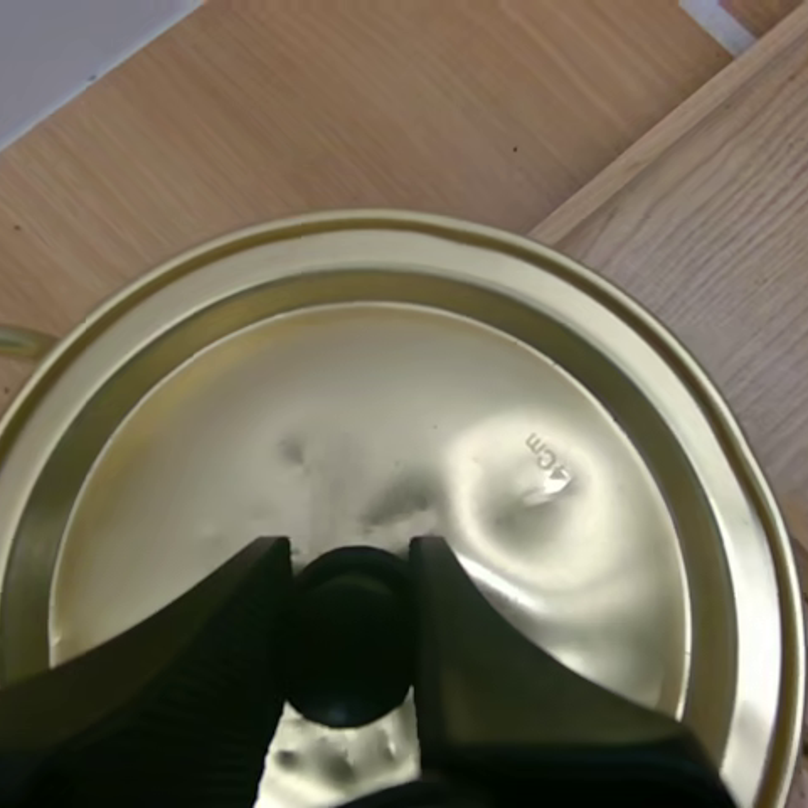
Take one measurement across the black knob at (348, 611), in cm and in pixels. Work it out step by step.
Actual size ≈ 3.2 cm
Edge pixels: (348, 547), (348, 728)
Size in pixels = 728 - 547 = 181 px
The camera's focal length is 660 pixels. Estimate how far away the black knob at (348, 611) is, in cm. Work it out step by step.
Distance from the camera = focal length * actual size / size in pixels = 660 * 3.2 / 181 = 11.7 cm
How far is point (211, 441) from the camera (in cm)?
14.2
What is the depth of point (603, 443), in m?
0.14
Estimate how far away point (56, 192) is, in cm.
22.2
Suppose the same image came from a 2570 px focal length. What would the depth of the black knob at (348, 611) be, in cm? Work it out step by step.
Distance from the camera = focal length * actual size / size in pixels = 2570 * 3.2 / 181 = 45.4 cm
